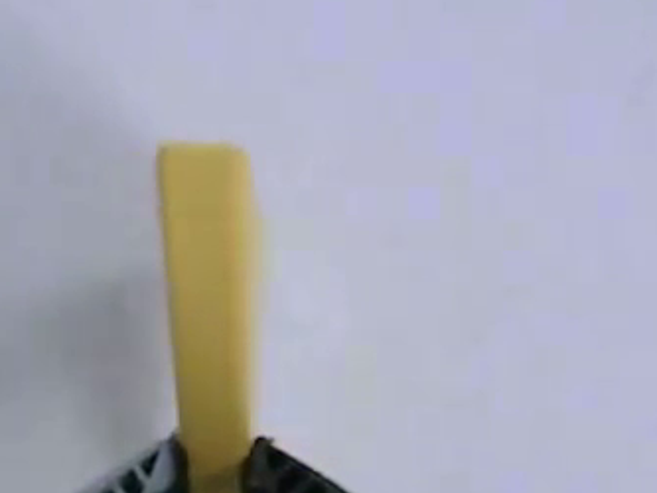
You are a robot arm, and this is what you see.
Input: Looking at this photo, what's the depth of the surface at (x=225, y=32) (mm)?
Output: 173 millimeters
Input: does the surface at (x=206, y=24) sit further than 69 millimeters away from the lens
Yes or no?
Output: yes
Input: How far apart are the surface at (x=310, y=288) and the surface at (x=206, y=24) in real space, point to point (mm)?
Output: 54 millimeters
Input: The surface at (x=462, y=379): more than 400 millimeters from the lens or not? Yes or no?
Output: no
